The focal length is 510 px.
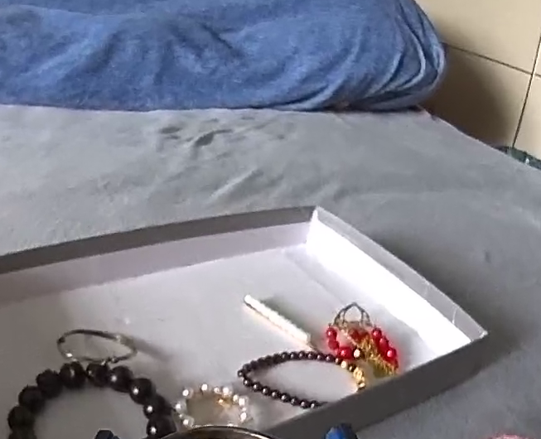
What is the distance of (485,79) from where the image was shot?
1649mm

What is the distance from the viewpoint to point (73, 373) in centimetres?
24.5

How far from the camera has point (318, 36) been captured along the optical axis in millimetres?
1040

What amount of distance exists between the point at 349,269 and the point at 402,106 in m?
0.854

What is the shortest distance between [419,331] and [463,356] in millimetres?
62

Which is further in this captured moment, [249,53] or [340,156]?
[249,53]

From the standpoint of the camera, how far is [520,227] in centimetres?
60.8

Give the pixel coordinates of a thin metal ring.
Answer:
(95,345)

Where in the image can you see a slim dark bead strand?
[282, 374]

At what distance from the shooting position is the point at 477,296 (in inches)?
16.47

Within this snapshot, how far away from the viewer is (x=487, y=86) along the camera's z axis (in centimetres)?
164.8

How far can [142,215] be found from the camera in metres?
0.465

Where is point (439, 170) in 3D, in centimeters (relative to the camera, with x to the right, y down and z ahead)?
(26.8, -8.5, 78.2)

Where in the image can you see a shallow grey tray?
(427,383)

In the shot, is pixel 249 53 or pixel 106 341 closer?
pixel 106 341

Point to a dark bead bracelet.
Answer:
[37,424]

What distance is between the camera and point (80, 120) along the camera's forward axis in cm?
75.5

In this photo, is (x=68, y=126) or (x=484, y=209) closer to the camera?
(x=484, y=209)

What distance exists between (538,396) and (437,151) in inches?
25.43

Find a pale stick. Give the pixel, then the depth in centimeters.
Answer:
[276, 318], 32.5 centimeters

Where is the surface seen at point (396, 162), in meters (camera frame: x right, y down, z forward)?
(0.192, -0.091, 0.765)

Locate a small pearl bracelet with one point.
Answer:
[215,407]

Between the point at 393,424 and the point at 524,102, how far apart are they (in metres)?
1.554
